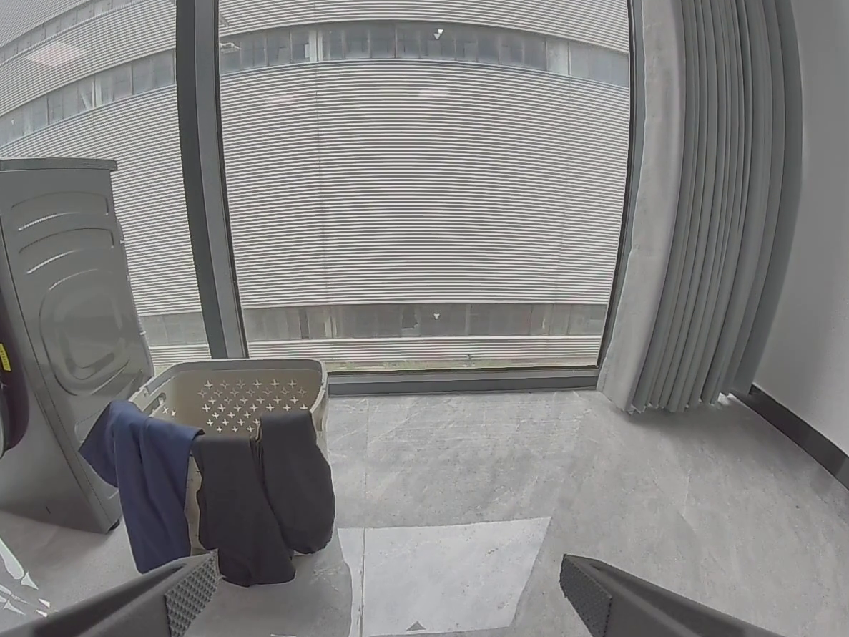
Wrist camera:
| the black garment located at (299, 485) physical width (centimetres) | 11.1 |
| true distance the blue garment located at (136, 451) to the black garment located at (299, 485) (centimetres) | 28.0 |
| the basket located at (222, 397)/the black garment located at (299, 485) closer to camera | black garment |
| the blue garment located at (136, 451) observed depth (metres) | 0.545 |
